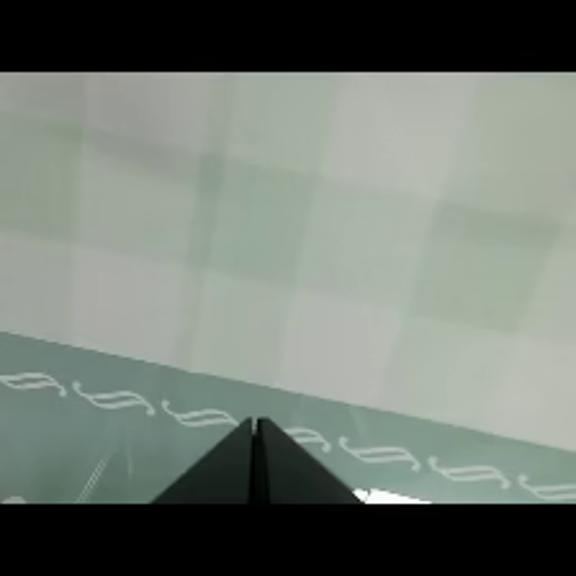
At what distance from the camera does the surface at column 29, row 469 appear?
Close to 10.9 inches.

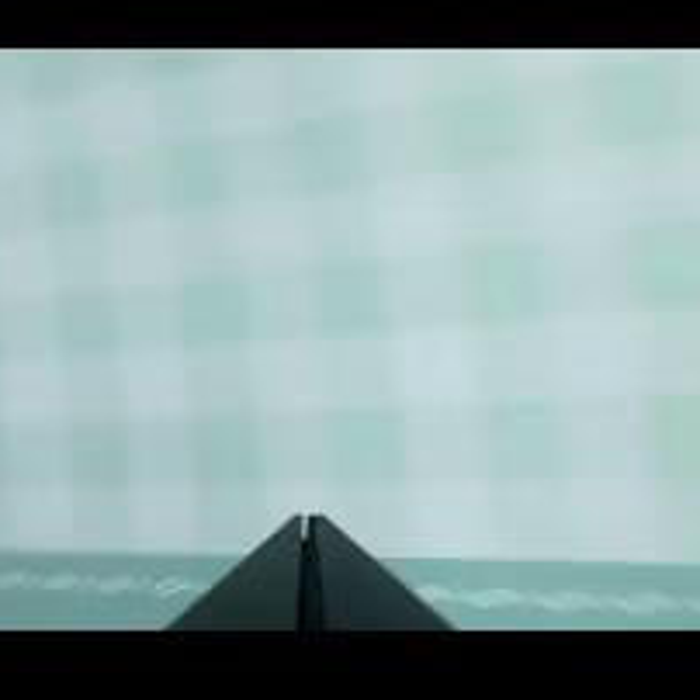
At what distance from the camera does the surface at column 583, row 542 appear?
Close to 16.7 inches.

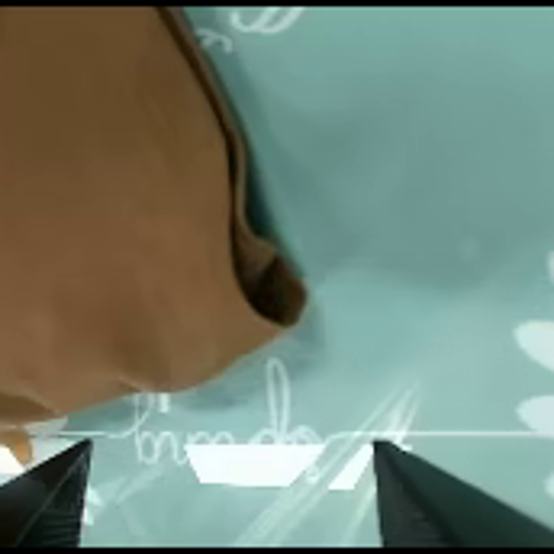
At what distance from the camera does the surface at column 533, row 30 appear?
Close to 6.7 inches.

